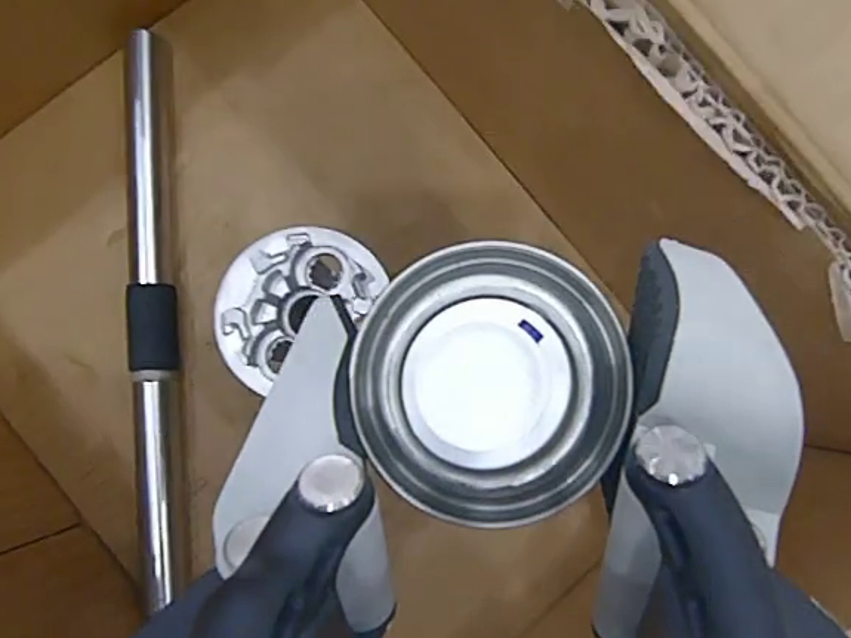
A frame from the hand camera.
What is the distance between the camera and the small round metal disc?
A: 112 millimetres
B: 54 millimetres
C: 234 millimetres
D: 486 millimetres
C: 234 millimetres
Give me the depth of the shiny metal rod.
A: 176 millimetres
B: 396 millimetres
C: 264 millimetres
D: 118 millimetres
C: 264 millimetres
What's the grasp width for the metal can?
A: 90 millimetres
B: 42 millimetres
B: 42 millimetres
